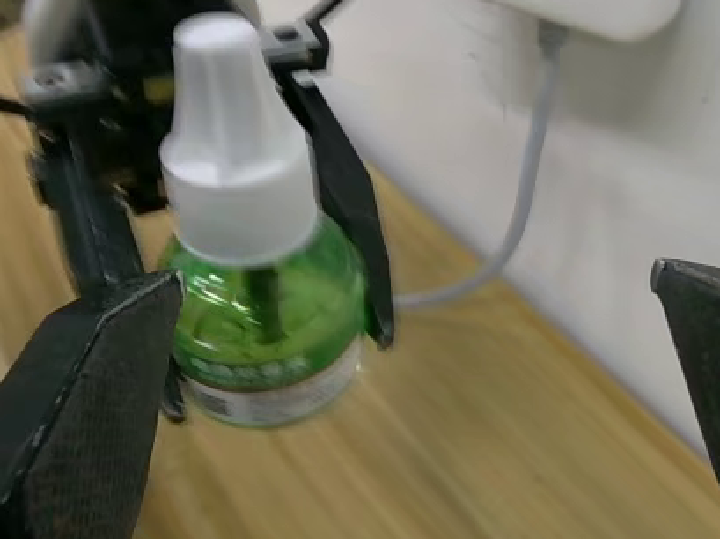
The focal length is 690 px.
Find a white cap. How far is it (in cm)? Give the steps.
Location: (235, 155)
Edge pixels: (210, 15), (255, 267)
Span in pixels = sqrt((255 - 210)^2 + (267 - 15)^2) = 256 px
Real span ≈ 4.6 cm
Depth = focal length * real span / span in pixels = 690 * 4.6 / 256 = 12.4 cm
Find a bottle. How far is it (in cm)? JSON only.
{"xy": [270, 326], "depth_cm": 13.5}
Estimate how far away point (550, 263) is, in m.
0.367
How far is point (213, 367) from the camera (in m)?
0.135
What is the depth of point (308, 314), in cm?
13.8
